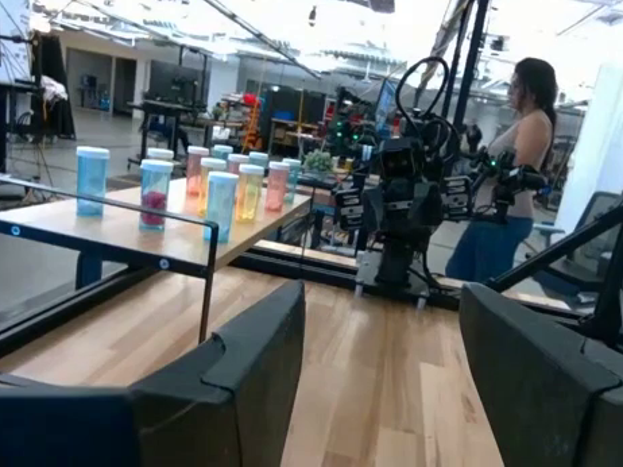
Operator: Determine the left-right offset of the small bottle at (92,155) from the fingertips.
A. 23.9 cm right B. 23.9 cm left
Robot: B
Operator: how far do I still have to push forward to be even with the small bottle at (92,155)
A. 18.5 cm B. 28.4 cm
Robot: B
